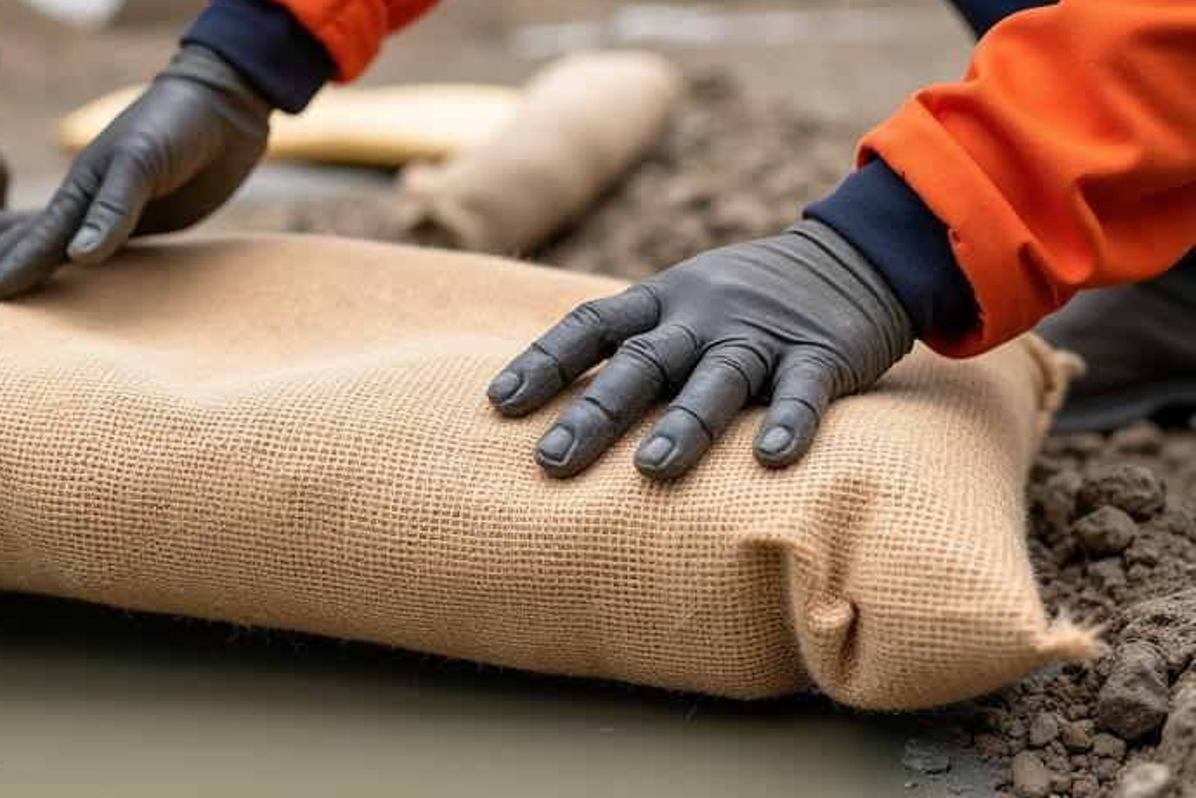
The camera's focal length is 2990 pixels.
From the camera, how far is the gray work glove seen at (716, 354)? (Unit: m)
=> 1.28 m.
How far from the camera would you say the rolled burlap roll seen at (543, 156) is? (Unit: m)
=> 2.23 m.
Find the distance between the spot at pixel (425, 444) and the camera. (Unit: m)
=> 1.30 m.
